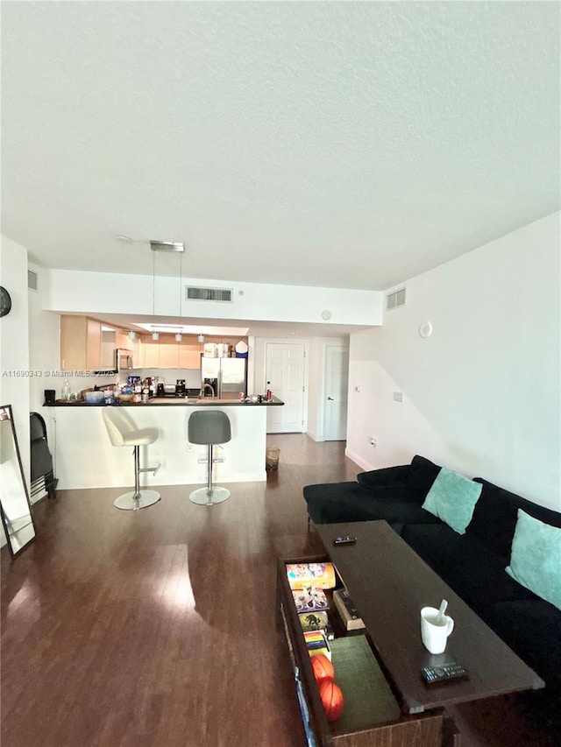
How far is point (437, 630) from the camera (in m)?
1.225
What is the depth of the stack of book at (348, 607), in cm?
168.9
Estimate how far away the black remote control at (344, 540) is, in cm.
193.1
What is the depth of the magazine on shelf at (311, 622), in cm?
164.1
